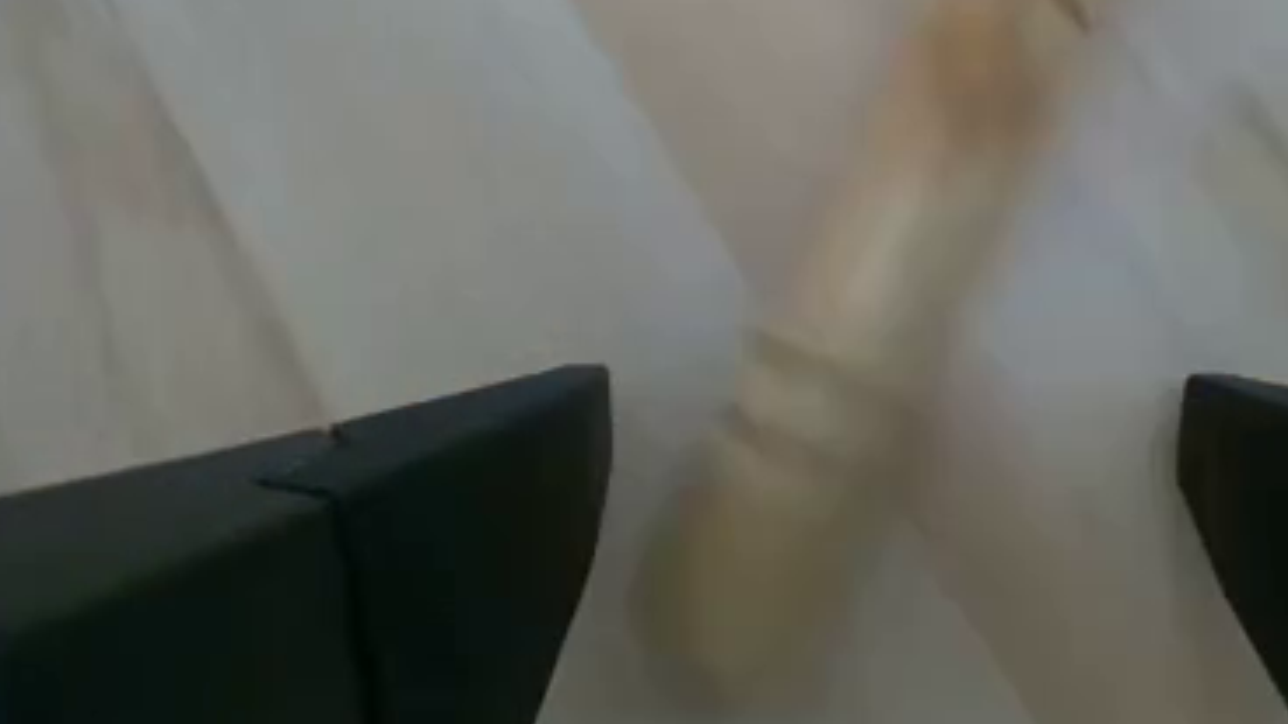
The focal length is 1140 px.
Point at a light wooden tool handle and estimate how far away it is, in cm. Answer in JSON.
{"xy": [803, 463], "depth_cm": 10.6}
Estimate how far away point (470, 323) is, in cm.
11.8
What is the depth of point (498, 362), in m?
0.12
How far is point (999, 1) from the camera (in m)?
0.11
